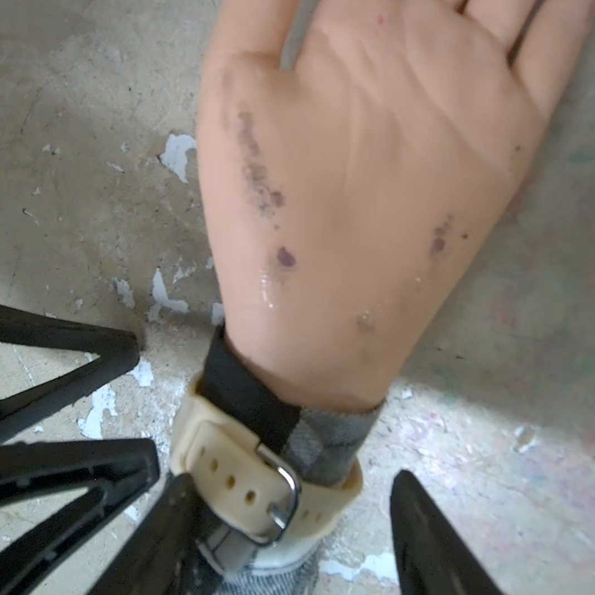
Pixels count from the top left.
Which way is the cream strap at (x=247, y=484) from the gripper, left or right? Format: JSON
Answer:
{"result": "left"}
